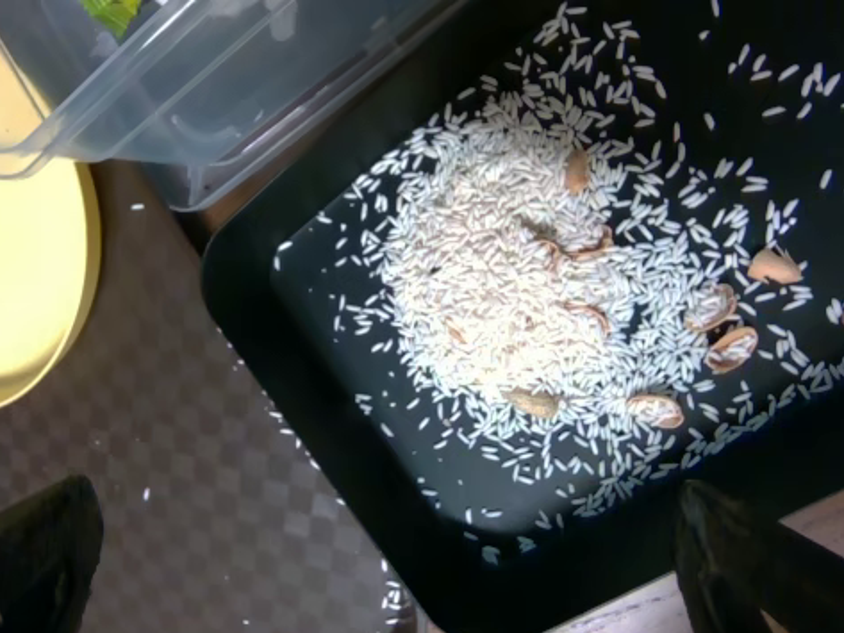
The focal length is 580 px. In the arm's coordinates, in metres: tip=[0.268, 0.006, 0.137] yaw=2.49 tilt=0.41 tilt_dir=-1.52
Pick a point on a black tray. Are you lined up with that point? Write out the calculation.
Black tray: at (837, 437)
Where the gripper would land: (477, 364)
Error right in the picture ≈ 0.119 m
Error up in the picture ≈ -0.015 m
Picture right, in the arm's axes = (cos(yaw), sin(yaw)) = (cos(2.49), sin(2.49)) = (-0.795, 0.606)
Picture up, in the arm's axes = (-sin(yaw), cos(yaw)) = (-0.606, -0.795)
Move = error right × picture right + error up × picture up = 0.119 × (-0.795, 0.606) + (-0.015) × (-0.606, -0.795) = (-0.086, 0.084) m
New position = tip + move = (0.268, 0.006) + (-0.086, 0.084) = (0.182, 0.090) m
Length of the move = √((-0.086)² + 0.084²) = 0.120 m
Lined up (within 0.02 m)? 0.120 ≥ 0.02, so no
